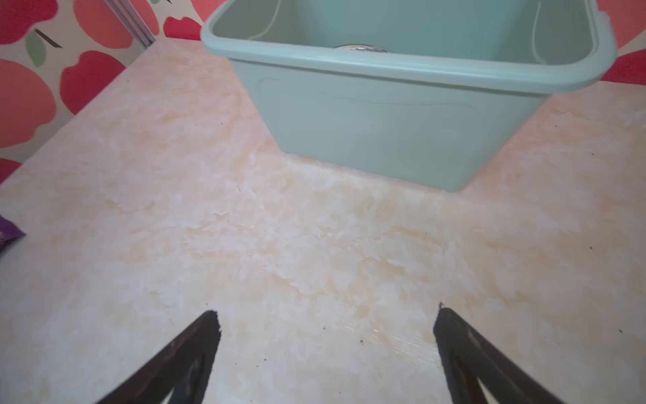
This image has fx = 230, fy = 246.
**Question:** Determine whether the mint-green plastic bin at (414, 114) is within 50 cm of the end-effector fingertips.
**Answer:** Yes

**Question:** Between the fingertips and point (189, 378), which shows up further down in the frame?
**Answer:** Point (189, 378)

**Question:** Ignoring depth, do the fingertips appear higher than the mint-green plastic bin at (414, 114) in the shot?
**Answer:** No

